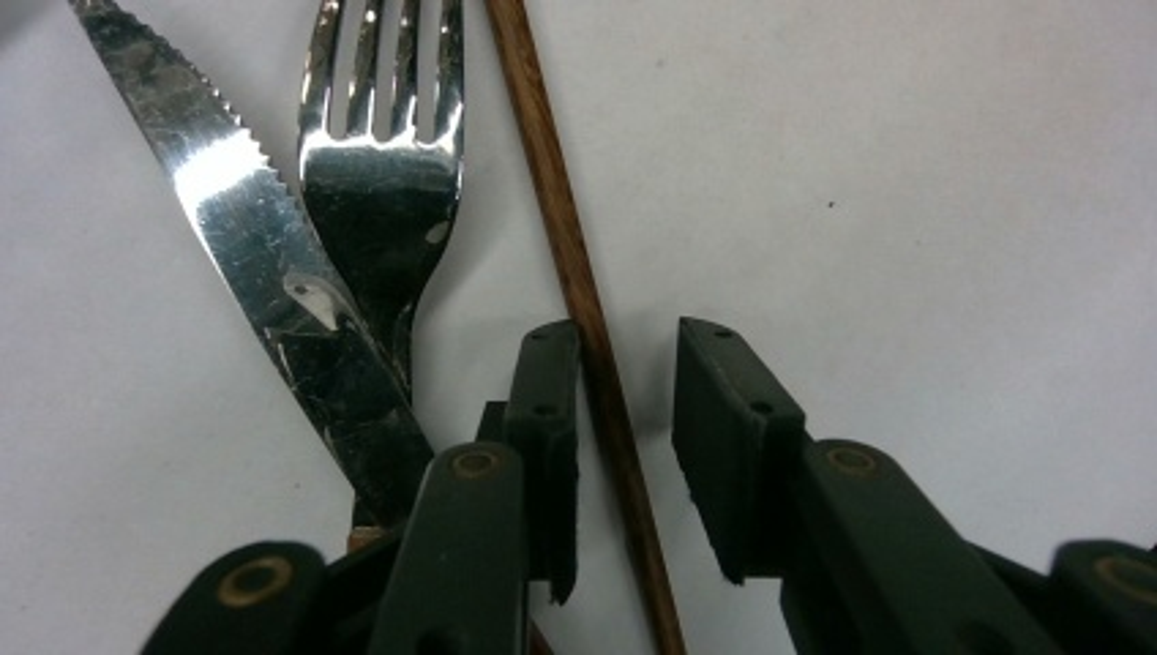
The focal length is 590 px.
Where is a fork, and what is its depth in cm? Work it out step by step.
Pixel: (380, 181)
Edge pixels: (304, 196), (459, 196)
Size in the image = 459 - 304 = 155 px
Actual size ≈ 2.4 cm
Distance = focal length × actual size / size in the image = 590 × 2.4 / 155 = 9.1 cm
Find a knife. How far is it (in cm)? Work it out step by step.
Pixel: (252, 225)
Edge pixels: (221, 271), (306, 221)
Size in the image = √((306 - 221)² + (271 - 221)²) = 99 px
Actual size ≈ 1.5 cm
Distance = focal length × actual size / size in the image = 590 × 1.5 / 99 = 8.9 cm
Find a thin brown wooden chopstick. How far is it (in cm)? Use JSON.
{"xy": [653, 579], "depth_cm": 11.4}
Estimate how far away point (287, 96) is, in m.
0.104
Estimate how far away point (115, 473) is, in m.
0.105
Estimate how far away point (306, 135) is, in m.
0.091
